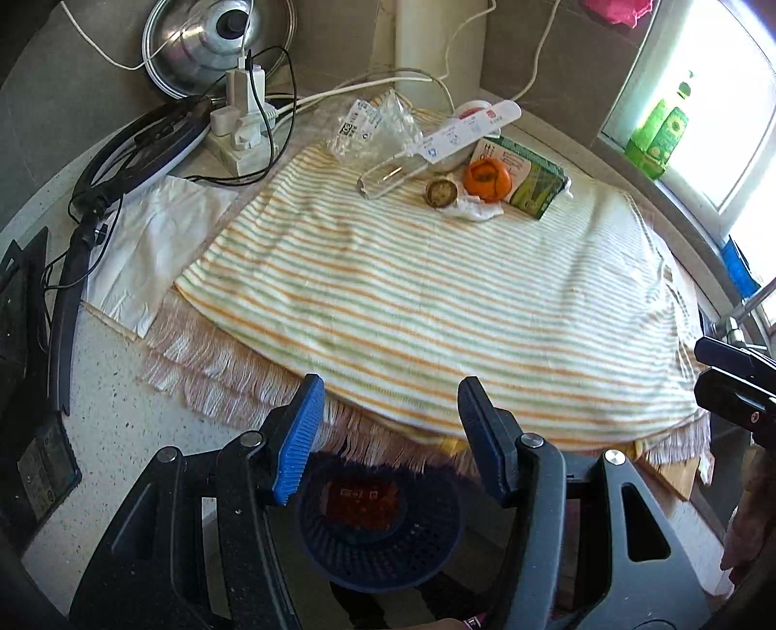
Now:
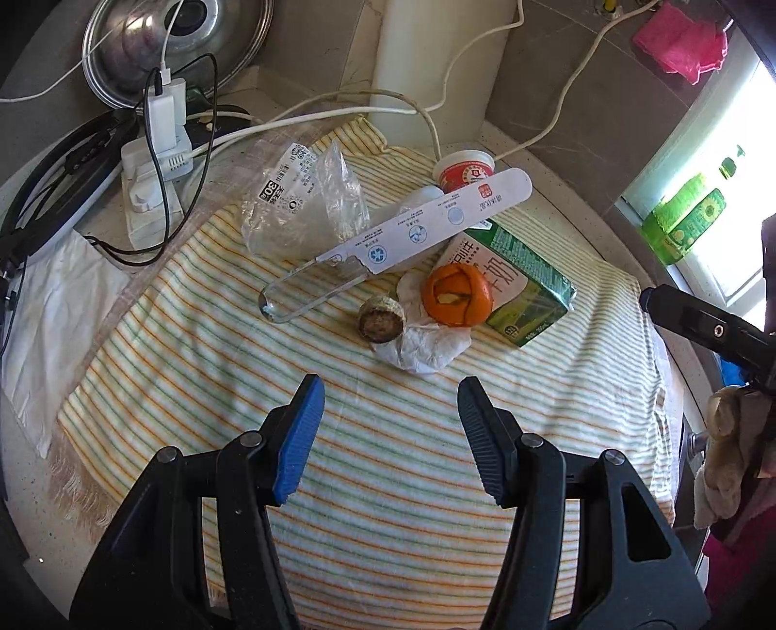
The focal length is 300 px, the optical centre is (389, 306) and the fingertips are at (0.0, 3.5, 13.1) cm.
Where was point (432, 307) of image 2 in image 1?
[472, 186]
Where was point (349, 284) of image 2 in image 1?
[417, 171]
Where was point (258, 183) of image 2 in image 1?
[333, 129]
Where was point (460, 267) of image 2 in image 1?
[486, 160]
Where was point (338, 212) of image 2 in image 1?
[401, 132]
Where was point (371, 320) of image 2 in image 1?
[436, 189]
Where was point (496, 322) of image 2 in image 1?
[517, 201]
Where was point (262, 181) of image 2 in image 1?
[338, 125]
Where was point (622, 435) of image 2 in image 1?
[638, 285]
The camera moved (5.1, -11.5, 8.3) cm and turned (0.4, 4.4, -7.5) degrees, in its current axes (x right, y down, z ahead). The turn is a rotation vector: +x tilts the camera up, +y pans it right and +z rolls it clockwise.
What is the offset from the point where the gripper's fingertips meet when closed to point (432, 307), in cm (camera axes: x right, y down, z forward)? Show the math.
Match in image 1: (472, 186)
Lens distortion: too large to triangulate
Depth ~ 21.7 cm
Right of the camera = (x - centre x) * depth / focal length = (432 - 389) * 21.7 / 300 = 3.1 cm
Down from the camera = (y - centre y) * depth / focal length = (307 - 306) * 21.7 / 300 = 0.1 cm
From the fingertips = (right, down, depth) - fingertips = (3.1, 0.1, 21.7) - (0.0, 3.5, 13.1) = (3.1, -3.4, 8.6) cm
Between the fingers? no
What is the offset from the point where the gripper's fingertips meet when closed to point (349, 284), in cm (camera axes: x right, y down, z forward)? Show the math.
Match in image 1: (417, 171)
Lens distortion: too large to triangulate
Depth ~ 19.9 cm
Right of the camera = (x - centre x) * depth / focal length = (349 - 389) * 19.9 / 300 = -2.7 cm
Down from the camera = (y - centre y) * depth / focal length = (284 - 306) * 19.9 / 300 = -1.5 cm
From the fingertips = (right, down, depth) - fingertips = (-2.7, -1.5, 19.9) - (0.0, 3.5, 13.1) = (-2.7, -5.0, 6.8) cm
Between the fingers? no
